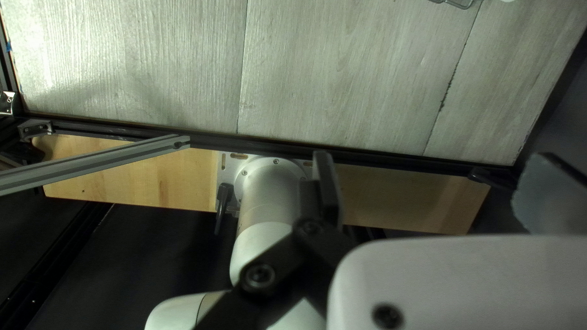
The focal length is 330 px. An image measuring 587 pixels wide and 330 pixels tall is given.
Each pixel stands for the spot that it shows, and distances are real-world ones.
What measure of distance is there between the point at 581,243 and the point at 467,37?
0.46m

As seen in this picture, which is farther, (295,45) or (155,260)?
(155,260)

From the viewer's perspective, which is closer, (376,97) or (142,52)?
(142,52)

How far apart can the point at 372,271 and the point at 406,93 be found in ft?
1.52

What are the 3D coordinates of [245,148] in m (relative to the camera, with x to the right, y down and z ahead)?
(-0.068, -0.021, 0.512)

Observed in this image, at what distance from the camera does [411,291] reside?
7.0 centimetres

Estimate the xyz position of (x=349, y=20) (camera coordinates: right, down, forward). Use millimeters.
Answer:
(81, -190, 439)

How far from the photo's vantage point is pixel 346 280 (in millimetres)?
75

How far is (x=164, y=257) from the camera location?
2.463 feet

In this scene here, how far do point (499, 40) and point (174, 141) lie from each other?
0.48 metres

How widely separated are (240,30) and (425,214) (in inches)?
17.90

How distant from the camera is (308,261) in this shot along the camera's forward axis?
10.2 cm

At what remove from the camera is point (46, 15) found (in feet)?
1.39

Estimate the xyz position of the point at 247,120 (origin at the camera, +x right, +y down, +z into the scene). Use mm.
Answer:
(-63, -64, 505)

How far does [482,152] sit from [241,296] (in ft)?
1.87

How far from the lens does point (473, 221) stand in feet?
2.07

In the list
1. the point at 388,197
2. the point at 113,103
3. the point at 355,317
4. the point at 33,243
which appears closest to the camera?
the point at 355,317

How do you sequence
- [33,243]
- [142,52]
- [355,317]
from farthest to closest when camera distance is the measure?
[33,243] → [142,52] → [355,317]

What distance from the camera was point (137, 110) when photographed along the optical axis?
0.49 m

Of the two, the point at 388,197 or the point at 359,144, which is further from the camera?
the point at 388,197

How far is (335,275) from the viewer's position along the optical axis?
0.267 ft

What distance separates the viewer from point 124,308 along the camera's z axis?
638 millimetres

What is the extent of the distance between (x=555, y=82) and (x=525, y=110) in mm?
53
